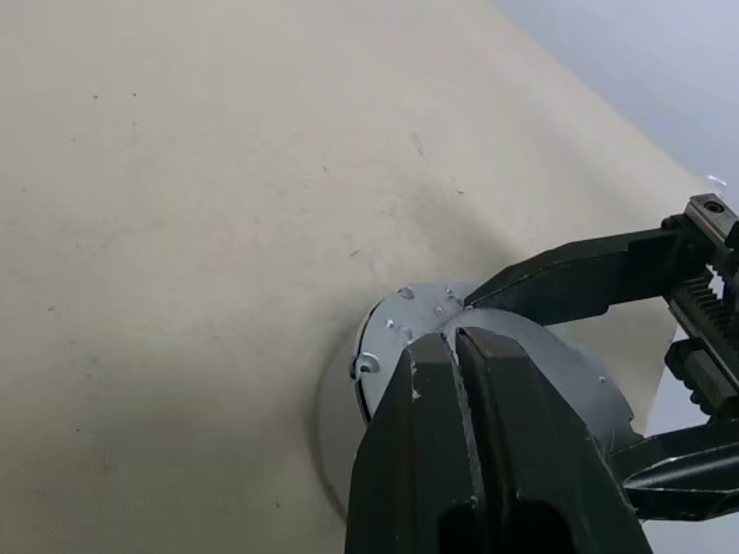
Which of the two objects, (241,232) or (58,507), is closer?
(58,507)

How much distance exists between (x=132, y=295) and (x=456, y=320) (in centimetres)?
8.7

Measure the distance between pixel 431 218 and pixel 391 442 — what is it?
187 mm

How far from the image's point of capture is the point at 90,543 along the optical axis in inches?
4.33

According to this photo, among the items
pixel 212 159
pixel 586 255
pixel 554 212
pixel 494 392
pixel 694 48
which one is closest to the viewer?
pixel 494 392

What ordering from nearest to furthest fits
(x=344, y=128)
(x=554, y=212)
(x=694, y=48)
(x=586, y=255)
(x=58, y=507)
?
(x=58, y=507), (x=586, y=255), (x=344, y=128), (x=554, y=212), (x=694, y=48)

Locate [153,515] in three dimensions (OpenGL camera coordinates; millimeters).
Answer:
(-46, -51, -119)

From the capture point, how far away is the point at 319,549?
131 mm

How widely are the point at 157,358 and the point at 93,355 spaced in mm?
15

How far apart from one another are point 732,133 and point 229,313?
0.587 metres

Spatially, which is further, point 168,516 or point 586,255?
point 586,255

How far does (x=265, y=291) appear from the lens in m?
0.173

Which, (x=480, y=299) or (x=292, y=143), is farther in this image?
(x=292, y=143)

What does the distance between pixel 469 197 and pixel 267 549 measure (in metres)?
0.196

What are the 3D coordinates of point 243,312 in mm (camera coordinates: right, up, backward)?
(-37, -10, -163)

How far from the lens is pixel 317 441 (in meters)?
0.149

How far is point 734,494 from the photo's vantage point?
11.0 cm

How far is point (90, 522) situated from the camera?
0.112 m

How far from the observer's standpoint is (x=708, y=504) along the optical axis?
11.1 cm

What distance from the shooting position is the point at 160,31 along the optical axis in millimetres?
225

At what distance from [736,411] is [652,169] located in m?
0.421

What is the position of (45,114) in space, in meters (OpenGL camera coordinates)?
(-0.097, 0.049, -0.169)

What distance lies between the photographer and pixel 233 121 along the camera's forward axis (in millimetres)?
215
